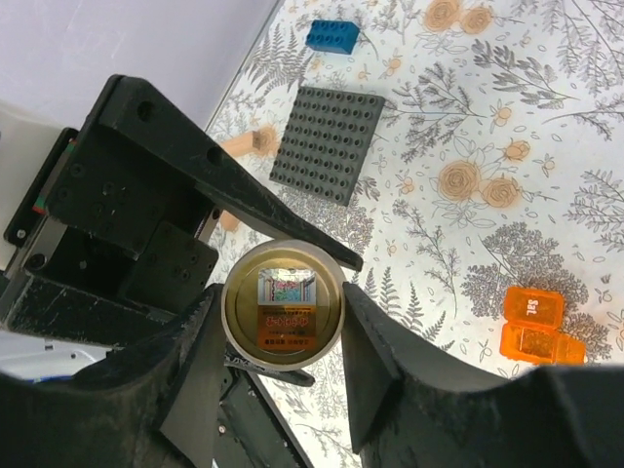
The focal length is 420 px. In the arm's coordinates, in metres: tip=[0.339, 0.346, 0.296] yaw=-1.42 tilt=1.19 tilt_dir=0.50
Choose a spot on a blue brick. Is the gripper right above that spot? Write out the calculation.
Blue brick: pixel (333, 36)
Going straight down, the gripper lands at: (283, 290)
Gap right in the image ≈ -0.153 m (measured parallel to the ground, though from here the point appears right of the landing spot)
Gap up in the image ≈ 0.323 m
Image right, in the arm's axes = (cos(yaw), sin(yaw)) = (cos(-1.42), sin(-1.42)) = (0.150, -0.989)
Image up, in the arm's axes = (-sin(yaw), cos(yaw)) = (0.989, 0.150)
Move = gap right × image right + gap up × image up = -0.153 × (0.150, -0.989) + 0.323 × (0.989, 0.150) = (0.296, 0.200) m
Target = tip + move = (0.339, 0.346) + (0.296, 0.200) = (0.635, 0.546) m
Distance to move = √(0.296² + 0.200²) = 0.357 m
Lined up (within 0.02 m)? 0.357 ≥ 0.02, so no
